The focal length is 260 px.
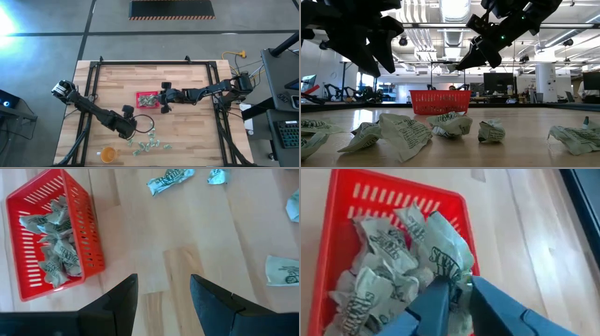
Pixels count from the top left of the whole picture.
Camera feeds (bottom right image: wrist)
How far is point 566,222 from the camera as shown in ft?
1.359

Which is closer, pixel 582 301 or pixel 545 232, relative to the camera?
pixel 582 301

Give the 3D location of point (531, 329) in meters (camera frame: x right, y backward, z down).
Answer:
(0.020, -0.066, 0.019)

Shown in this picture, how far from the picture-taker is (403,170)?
0.300 metres

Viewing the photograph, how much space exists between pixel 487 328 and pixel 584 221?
0.406m

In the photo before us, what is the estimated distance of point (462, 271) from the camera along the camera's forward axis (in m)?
0.113

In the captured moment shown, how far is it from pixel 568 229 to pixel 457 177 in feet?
0.627

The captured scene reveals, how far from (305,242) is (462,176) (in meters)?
0.214

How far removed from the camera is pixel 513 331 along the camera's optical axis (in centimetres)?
6.7

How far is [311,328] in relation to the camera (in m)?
0.132

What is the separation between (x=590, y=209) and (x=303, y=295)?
426 millimetres

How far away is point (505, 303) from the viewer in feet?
0.268

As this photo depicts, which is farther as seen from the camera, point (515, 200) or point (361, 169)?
point (515, 200)

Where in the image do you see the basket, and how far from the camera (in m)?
[343,222], 0.225 m

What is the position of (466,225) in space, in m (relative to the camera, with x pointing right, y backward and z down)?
(0.013, -0.223, -0.023)

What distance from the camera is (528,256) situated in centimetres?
33.0

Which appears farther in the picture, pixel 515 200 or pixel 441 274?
pixel 515 200

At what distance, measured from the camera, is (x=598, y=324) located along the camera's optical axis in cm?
33.1
